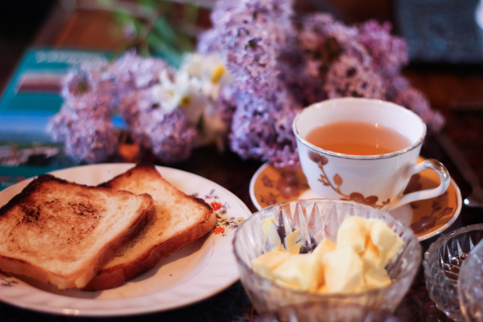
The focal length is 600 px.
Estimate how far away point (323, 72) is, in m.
0.496
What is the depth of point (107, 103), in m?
0.500
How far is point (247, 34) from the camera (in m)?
0.443
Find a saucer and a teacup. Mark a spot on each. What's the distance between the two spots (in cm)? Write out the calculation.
Saucer: pixel (408, 214), depth ≈ 41.7 cm
Teacup: pixel (365, 168), depth ≈ 38.4 cm
Gap in the image plane ≈ 4.8 cm
Depth gap = 41.7 − 38.4 = 3.3 cm
Total distance = √(gap in the image plane² + depth gap²) = √(4.8² + 3.3²) = 5.8 cm
